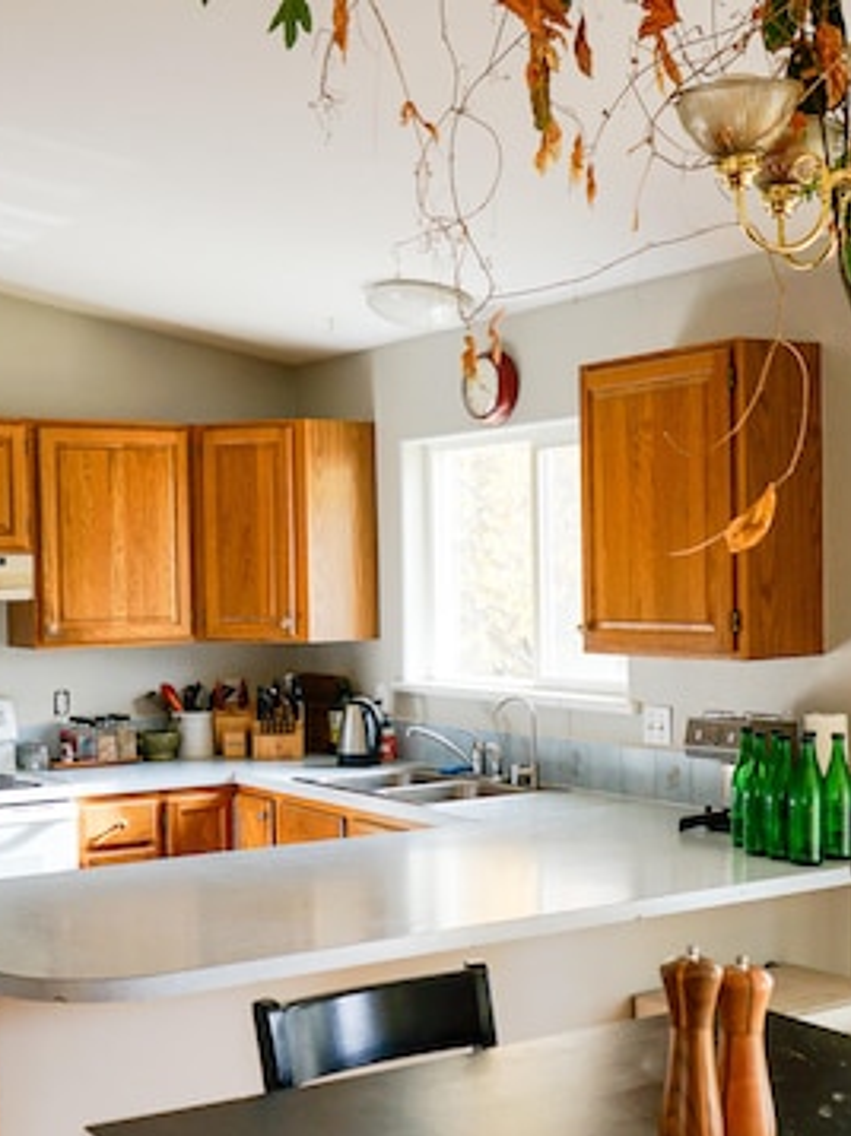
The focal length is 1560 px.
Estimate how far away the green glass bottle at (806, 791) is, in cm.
338.3
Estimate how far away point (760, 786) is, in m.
3.475
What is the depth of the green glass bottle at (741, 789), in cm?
355.3
